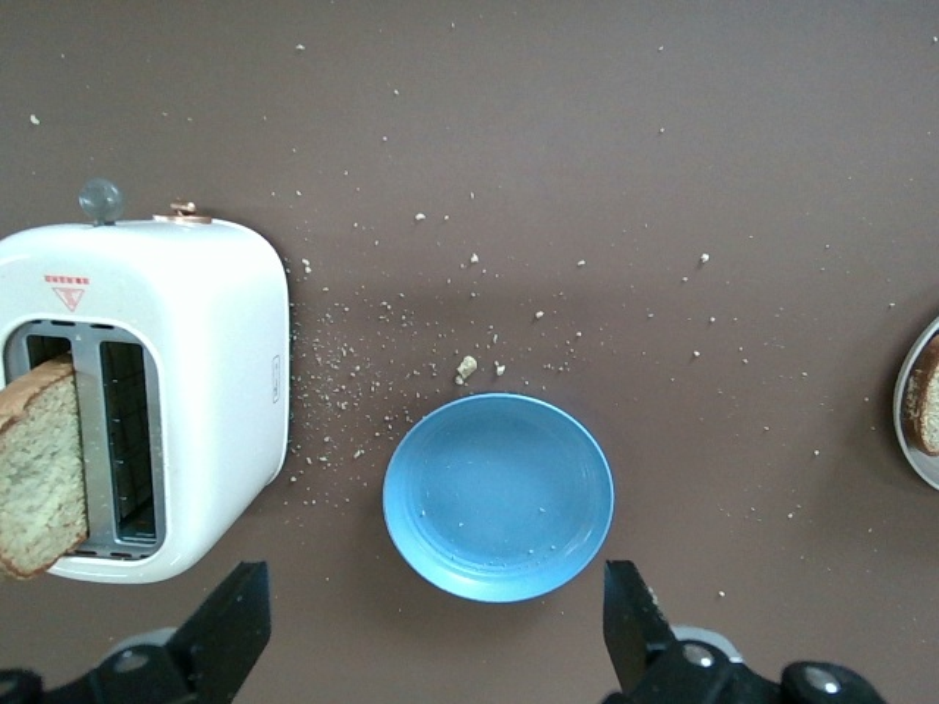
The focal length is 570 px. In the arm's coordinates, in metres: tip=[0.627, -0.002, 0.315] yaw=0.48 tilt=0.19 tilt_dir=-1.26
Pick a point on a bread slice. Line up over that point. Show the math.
Bread slice: pixel (41, 465)
Where the gripper would land: (472, 328)
Gap right in the picture ≈ -0.232 m
Gap up in the picture ≈ -0.032 m
Picture right, in the arm's axes = (cos(yaw), sin(yaw)) = (cos(0.48), sin(0.48)) = (0.887, 0.462)
Picture up, in the arm's axes = (-sin(yaw), cos(yaw)) = (-0.462, 0.887)
Move = gap right × picture right + gap up × picture up = -0.232 × (0.887, 0.462) + (-0.032) × (-0.462, 0.887) = (-0.191, -0.136) m
Goal = tip + move = (0.627, -0.002) + (-0.191, -0.136) = (0.436, -0.138) m
Length of the move = √((-0.191)² + (-0.136)²) = 0.234 m
Lined up before moving (within 0.02 m)? 0.234 ≥ 0.02, so no
